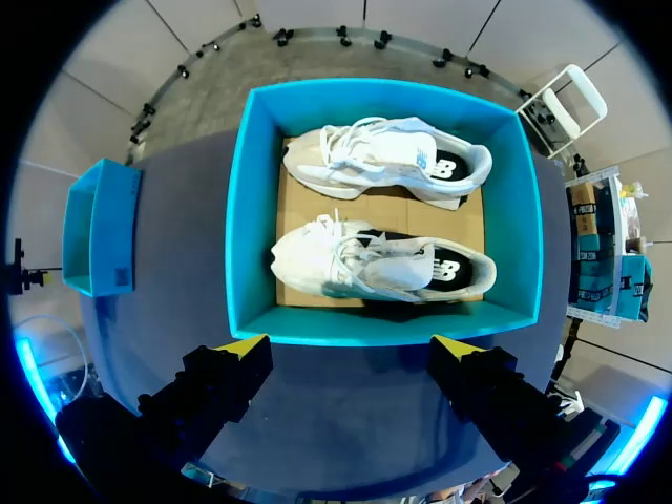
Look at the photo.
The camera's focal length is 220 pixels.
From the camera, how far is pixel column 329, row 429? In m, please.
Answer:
Depth: 0.345 meters.
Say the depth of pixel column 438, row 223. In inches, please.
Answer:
Maybe 13.3 inches.
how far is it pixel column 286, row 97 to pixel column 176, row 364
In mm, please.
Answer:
Straight line: 560 millimeters.
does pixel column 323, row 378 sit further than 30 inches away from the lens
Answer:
No.
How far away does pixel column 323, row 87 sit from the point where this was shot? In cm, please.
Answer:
About 20.9 centimeters from the camera.
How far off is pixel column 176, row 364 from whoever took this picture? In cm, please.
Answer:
Estimated at 34.2 centimeters.
